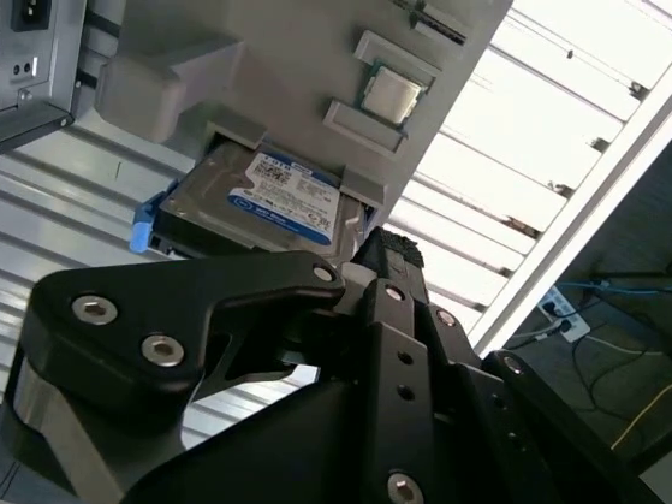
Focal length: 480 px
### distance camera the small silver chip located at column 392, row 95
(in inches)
12.4 inches

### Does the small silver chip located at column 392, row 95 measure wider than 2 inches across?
No

